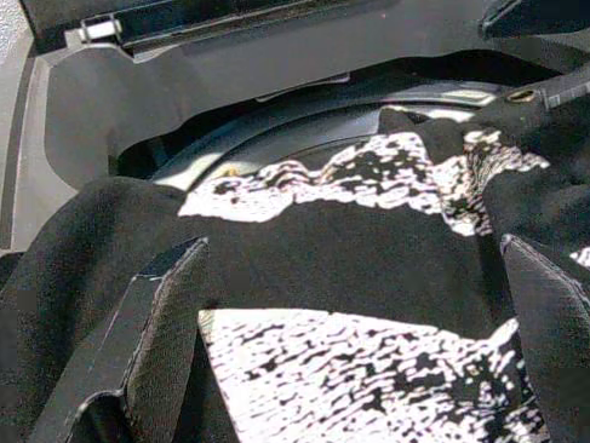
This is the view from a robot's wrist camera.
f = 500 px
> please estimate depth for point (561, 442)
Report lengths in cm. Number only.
8
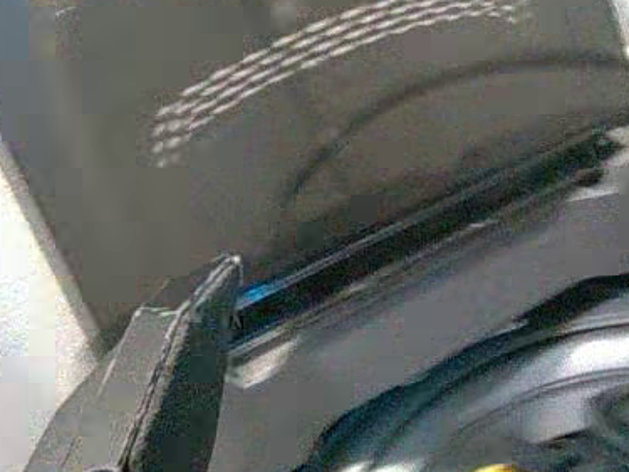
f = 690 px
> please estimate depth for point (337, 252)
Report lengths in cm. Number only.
45
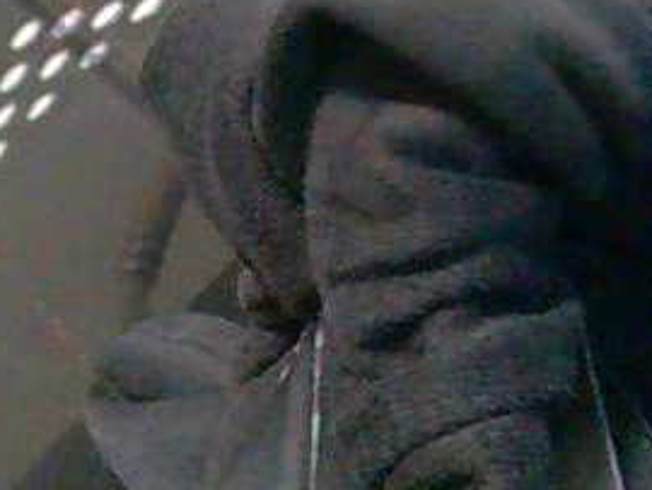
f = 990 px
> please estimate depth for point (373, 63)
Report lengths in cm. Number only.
7
